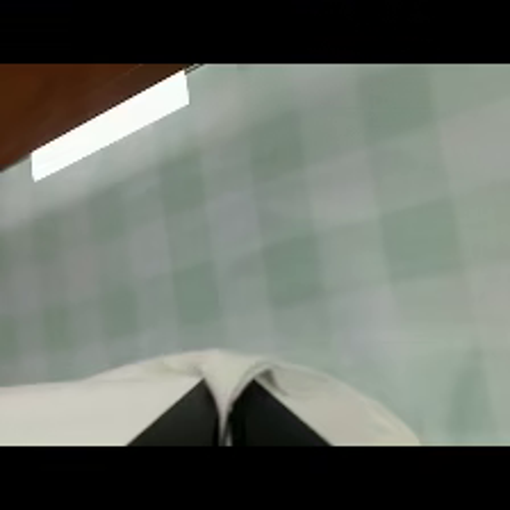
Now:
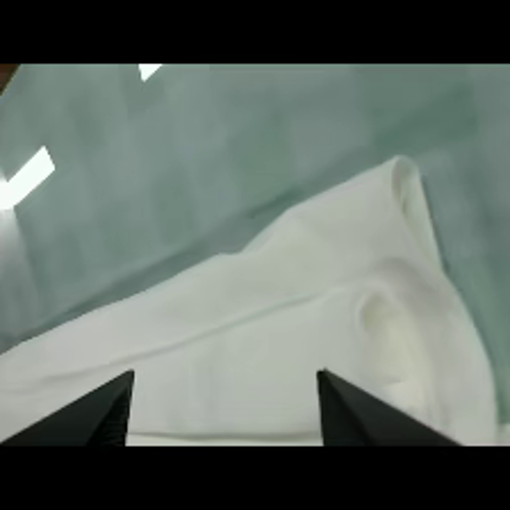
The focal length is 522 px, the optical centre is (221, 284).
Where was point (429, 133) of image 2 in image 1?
[437, 253]
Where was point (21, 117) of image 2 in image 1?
[32, 188]
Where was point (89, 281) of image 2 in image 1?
[79, 343]
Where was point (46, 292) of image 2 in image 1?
[12, 352]
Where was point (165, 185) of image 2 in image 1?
[195, 264]
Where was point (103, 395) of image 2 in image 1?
on the gripper
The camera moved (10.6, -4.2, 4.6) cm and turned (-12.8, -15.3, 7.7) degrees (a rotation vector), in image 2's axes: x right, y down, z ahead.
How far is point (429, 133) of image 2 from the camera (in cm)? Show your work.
Same point in image 1: (437, 253)
Lens distortion: small
Without the rotation = (437, 253) rotated by (12.8, 15.3, -7.7) degrees = (626, 69)
Parallax in x = 626 - 429 = 197 px
Pixels from centre = 626 - 221 = 405 px
Depth = (focal length * move right - pixels from centre * move ahead) / parallax = (522 * 10.6 - 405 * 4.6) / 197 = (5533.2 - 1863) / 197 = 3670.2 / 197 = 18.6 cm
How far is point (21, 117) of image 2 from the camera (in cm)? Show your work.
Same point in image 1: (32, 188)
Lens distortion: small
Without the rotation = (32, 188) rotated by (12.8, 15.3, -7.7) degrees = (154, 88)
Parallax in x = 154 - 21 = 133 px
Pixels from centre = 154 - 221 = -67 px
Depth = (focal length * move right - pixels from centre * move ahead) / parallax = (522 * 10.6 - (-67) * 4.6) / 133 = (5533.2 - (-308.2)) / 133 = 5841.4 / 133 = 43.9 cm
